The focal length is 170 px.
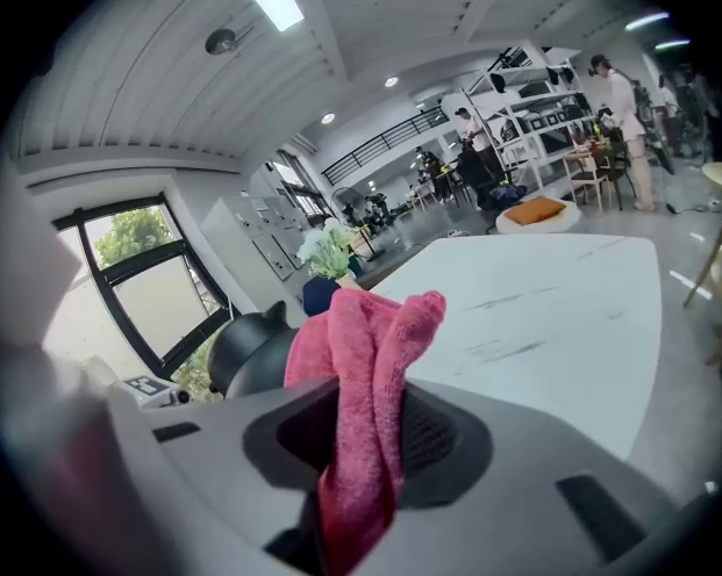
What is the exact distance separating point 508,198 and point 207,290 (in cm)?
334.2

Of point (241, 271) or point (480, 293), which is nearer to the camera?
point (480, 293)

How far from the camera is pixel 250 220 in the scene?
1374mm

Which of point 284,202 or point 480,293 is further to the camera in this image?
point 284,202

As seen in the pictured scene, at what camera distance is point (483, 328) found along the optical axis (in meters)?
0.24

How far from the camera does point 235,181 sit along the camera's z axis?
1.95 meters

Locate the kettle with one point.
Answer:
(252, 348)

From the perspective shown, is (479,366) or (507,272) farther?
(507,272)

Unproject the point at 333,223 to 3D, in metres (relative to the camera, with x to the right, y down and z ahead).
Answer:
(-0.079, -0.181, 0.472)

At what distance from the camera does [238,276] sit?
1.44m

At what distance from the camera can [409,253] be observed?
2469 mm

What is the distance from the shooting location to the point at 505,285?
280 mm

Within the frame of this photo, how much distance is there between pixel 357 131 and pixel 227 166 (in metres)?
3.18

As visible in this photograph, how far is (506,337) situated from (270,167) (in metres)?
4.34

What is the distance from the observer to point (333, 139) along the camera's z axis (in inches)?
140.05

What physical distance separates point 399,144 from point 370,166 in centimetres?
103.1

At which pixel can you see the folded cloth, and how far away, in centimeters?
(364, 378), 8.2 centimeters

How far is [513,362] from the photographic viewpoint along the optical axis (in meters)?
0.17

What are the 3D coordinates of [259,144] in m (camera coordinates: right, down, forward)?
(-1.475, -2.060, 1.917)
